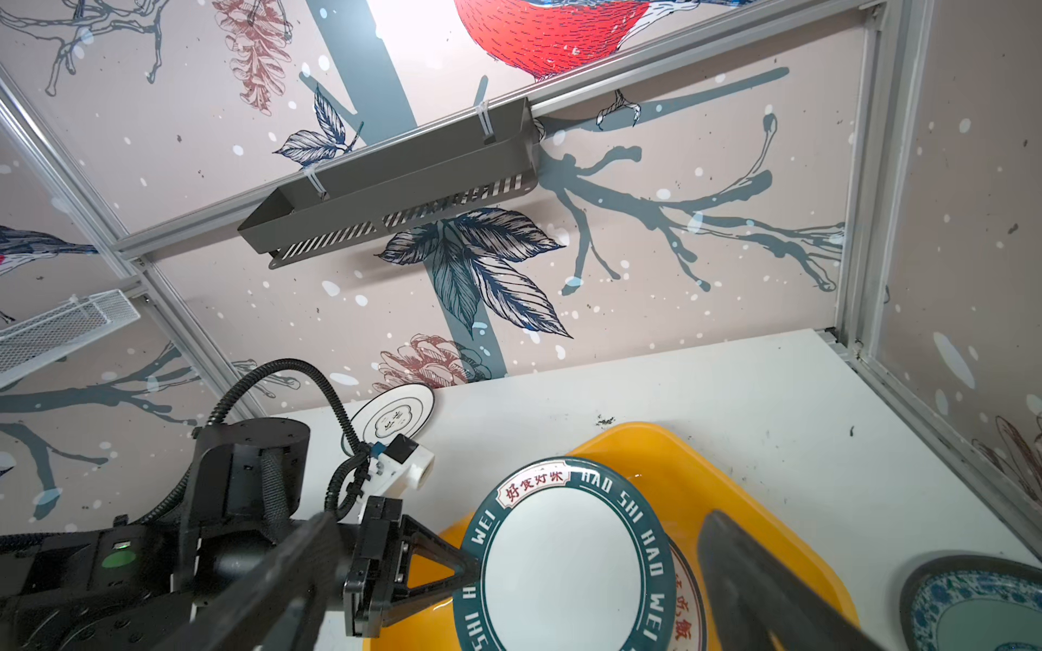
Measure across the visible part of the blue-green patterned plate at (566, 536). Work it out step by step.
Physical size ≈ 17.0 cm
Opposite edges: (470, 553), (671, 553)
Apparent size = 671 - 470 = 201 px
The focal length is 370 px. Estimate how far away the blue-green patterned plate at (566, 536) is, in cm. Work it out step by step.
Depth = focal length * physical size / apparent size = 370 * 17.0 / 201 = 31.3 cm
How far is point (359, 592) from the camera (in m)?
0.26
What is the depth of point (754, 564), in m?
0.07
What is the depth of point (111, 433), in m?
0.64
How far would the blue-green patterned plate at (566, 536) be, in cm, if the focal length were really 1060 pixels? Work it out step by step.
Depth = focal length * physical size / apparent size = 1060 * 17.0 / 201 = 89.7 cm
